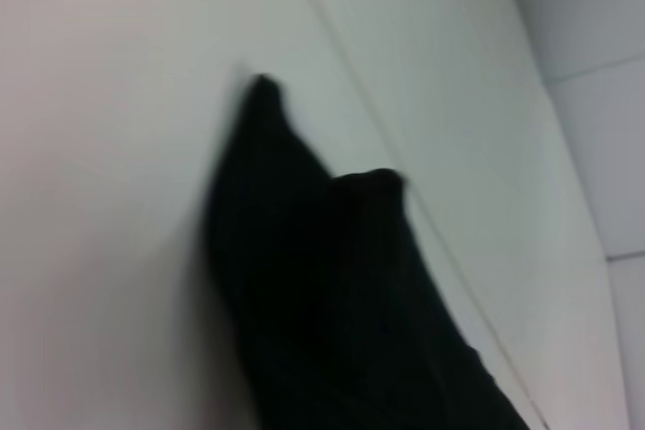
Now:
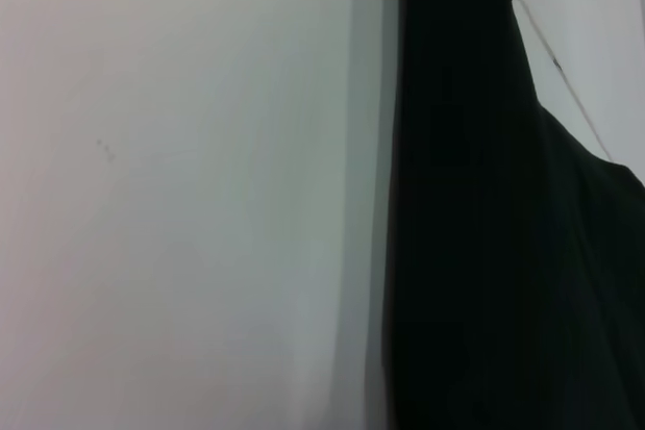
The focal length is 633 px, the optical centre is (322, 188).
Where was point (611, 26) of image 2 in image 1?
[594, 380]
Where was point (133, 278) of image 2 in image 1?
out of view
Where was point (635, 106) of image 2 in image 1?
out of view
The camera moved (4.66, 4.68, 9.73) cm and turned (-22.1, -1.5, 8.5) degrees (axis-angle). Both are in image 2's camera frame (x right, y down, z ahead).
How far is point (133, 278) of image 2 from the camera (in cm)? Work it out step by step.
In image 1: out of view, so can't triangulate
Estimated depth: about 12.8 cm
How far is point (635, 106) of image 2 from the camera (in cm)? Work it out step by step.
In image 1: out of view, so can't triangulate
Estimated depth: about 72.0 cm
